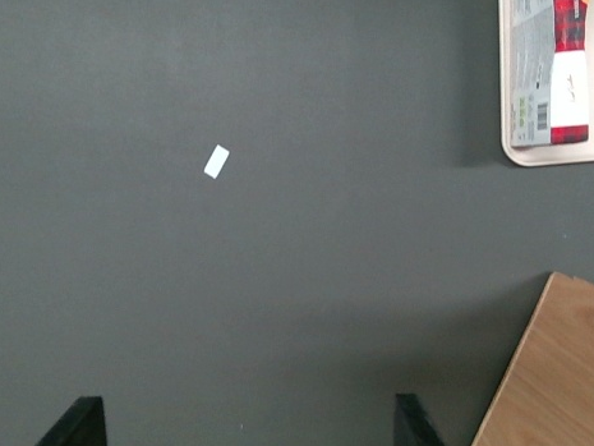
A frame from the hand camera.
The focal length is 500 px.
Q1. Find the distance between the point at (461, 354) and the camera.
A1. Roughly 25.6 in from the viewpoint.

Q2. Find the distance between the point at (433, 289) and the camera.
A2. Roughly 25.2 in from the viewpoint.

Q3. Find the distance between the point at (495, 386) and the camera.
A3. Roughly 25.8 in from the viewpoint.

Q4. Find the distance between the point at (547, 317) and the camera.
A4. Roughly 24.1 in from the viewpoint.

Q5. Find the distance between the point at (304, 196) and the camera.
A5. Roughly 24.5 in from the viewpoint.

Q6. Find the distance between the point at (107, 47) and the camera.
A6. Roughly 23.4 in from the viewpoint.

